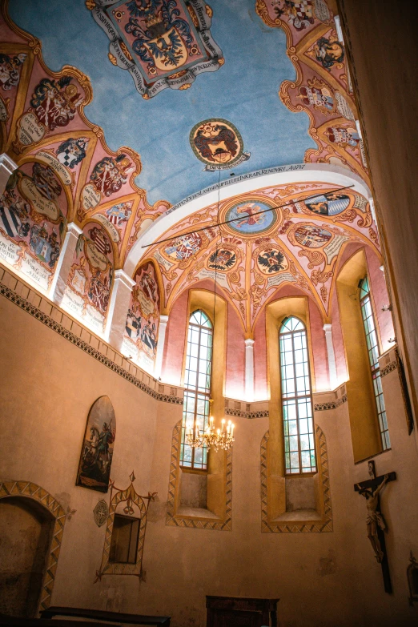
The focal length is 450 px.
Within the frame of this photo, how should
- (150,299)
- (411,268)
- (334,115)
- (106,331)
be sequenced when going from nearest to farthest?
(411,268)
(334,115)
(106,331)
(150,299)

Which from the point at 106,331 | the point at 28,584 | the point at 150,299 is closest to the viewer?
the point at 28,584

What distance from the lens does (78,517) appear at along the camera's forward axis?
8867 millimetres

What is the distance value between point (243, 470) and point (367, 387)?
4.12 meters

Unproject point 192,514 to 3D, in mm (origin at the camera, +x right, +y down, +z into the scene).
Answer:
(-424, 5197, 11742)

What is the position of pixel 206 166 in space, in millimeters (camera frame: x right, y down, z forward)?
(-50, -3650, 11312)

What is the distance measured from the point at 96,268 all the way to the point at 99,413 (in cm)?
360

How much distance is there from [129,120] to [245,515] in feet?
33.9

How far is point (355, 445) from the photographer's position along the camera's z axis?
37.2 feet

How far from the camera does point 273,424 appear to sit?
13406 mm

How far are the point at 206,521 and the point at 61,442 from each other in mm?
5019

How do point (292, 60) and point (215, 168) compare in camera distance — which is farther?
point (215, 168)

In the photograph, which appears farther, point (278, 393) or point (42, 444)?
point (278, 393)

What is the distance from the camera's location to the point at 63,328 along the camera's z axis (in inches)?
369

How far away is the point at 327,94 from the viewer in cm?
905

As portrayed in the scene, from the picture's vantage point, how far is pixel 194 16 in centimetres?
832

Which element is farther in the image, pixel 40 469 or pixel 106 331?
pixel 106 331

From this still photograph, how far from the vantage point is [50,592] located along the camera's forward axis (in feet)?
25.9

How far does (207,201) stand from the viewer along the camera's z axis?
475 inches

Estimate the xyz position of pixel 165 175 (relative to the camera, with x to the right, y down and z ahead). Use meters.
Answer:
(-1.10, -3.46, 11.40)

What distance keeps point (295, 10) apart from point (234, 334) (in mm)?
9236

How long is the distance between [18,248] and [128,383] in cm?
429

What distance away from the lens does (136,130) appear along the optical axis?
10234 mm
